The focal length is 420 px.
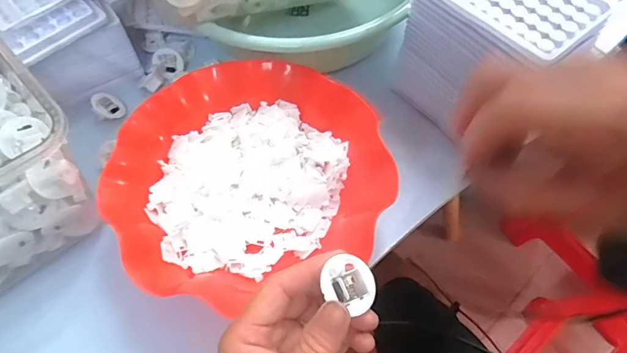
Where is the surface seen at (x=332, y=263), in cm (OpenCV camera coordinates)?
(1.0, 4.8, 23.2)

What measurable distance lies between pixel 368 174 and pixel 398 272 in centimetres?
56.3

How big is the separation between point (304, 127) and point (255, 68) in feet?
0.232

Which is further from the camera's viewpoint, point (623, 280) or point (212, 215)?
point (212, 215)

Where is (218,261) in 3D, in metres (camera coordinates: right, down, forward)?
(-0.078, 0.070, 0.344)

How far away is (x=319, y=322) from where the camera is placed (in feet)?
0.704

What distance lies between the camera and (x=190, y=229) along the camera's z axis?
13.81 inches

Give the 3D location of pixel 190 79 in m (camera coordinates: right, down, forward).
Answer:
(-0.110, -0.087, 0.378)

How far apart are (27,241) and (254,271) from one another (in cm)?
17.1

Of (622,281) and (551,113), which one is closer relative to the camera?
(551,113)

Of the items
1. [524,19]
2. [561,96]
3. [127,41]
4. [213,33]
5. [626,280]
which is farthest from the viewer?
[127,41]

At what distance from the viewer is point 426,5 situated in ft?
1.161

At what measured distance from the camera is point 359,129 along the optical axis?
38.6cm

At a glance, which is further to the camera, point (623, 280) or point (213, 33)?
point (213, 33)

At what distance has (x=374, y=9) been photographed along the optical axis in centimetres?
50.2

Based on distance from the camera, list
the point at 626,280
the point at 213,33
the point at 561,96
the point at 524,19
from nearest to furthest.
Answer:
the point at 561,96 → the point at 626,280 → the point at 524,19 → the point at 213,33

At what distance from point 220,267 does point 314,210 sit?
9.6 cm

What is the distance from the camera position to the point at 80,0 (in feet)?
1.285

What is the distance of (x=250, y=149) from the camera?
0.384m

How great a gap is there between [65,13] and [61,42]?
2.9cm

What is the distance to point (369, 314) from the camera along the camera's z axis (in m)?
0.233

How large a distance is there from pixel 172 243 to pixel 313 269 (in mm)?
151

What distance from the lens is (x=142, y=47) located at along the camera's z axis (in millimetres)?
482
